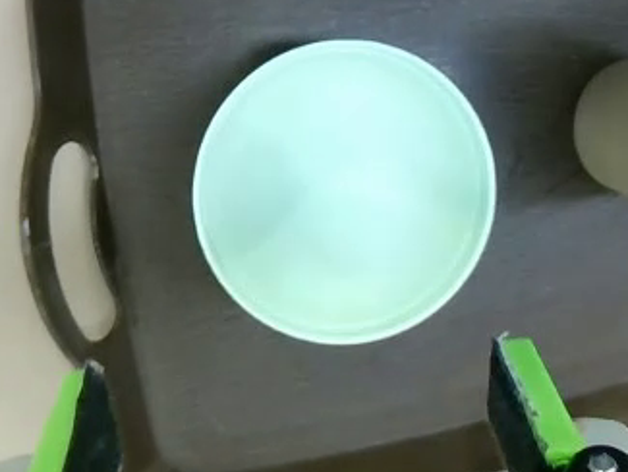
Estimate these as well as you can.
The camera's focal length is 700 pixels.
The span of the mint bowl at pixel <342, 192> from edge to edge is 4.5 in.
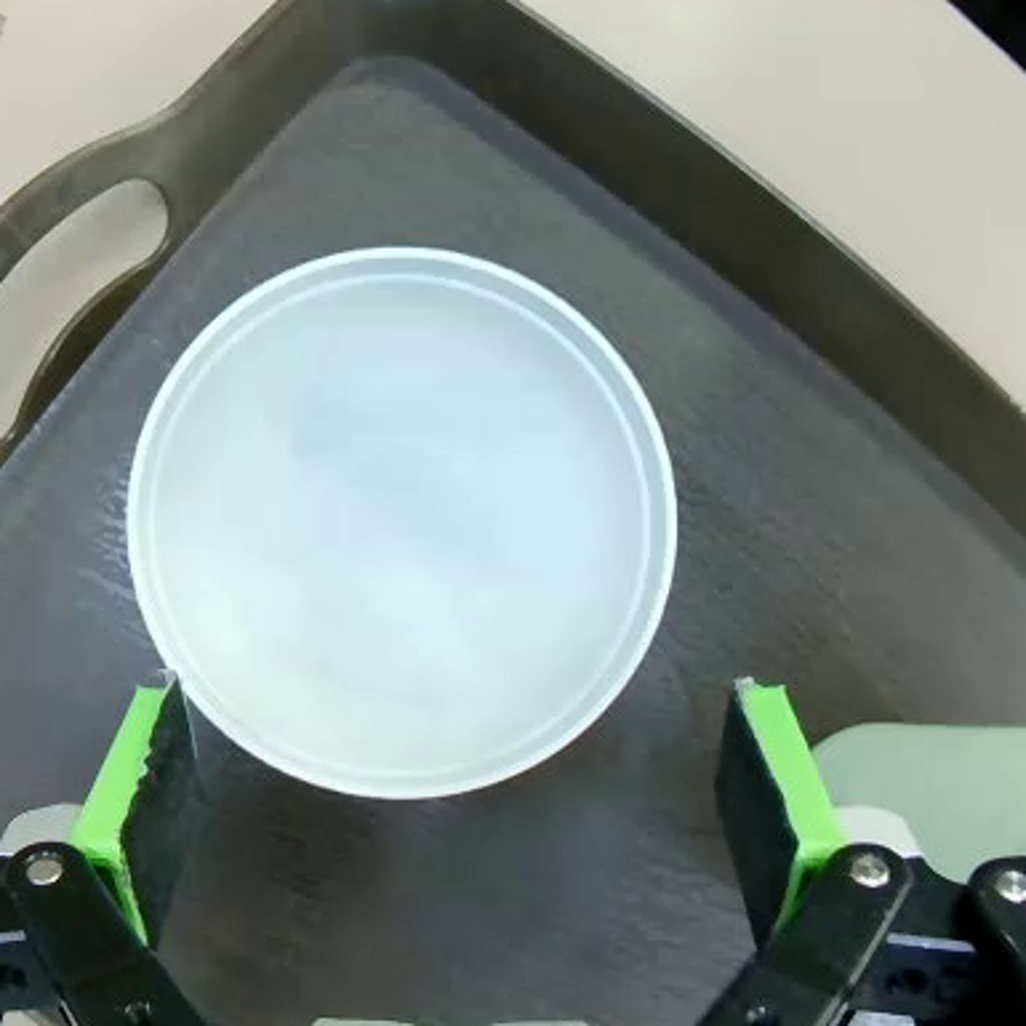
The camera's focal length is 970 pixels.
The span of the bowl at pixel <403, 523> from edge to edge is 4.5 in.
